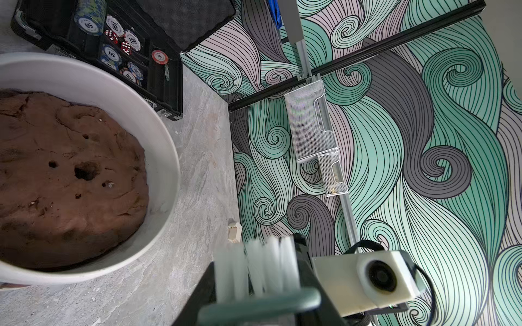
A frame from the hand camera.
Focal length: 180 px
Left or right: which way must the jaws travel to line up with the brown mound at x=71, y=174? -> Left
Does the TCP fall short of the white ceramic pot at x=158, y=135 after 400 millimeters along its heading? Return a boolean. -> False
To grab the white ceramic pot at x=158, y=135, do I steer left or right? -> Left
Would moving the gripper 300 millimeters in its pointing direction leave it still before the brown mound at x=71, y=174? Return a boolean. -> False
